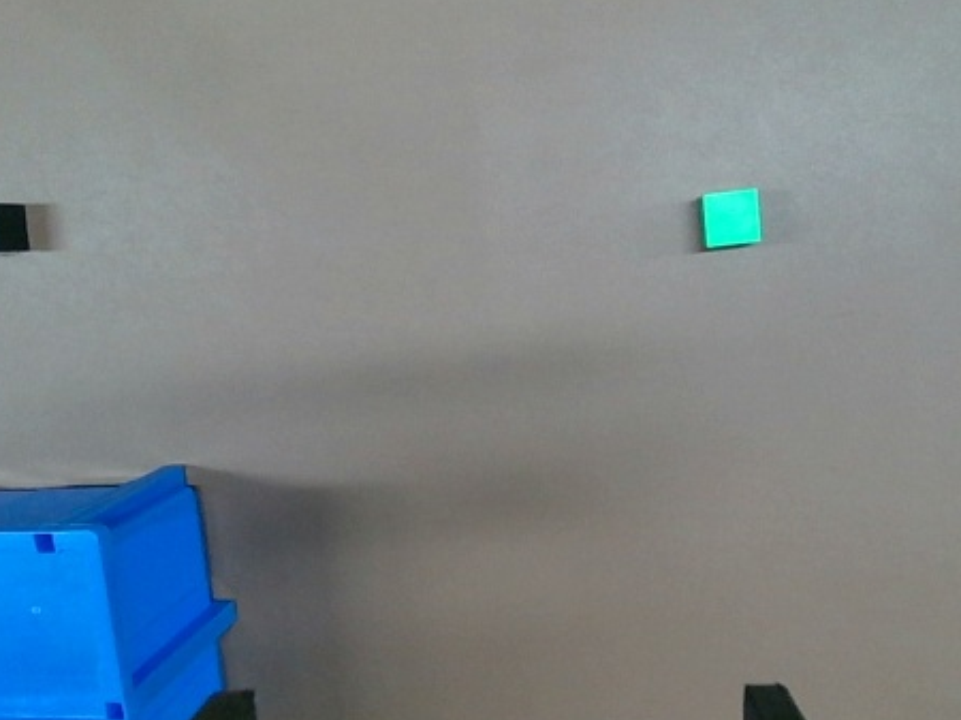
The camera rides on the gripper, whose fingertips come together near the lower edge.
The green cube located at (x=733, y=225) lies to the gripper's right.
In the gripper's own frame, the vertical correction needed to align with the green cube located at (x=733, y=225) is 131mm up.
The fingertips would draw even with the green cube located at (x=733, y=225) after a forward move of 405mm.
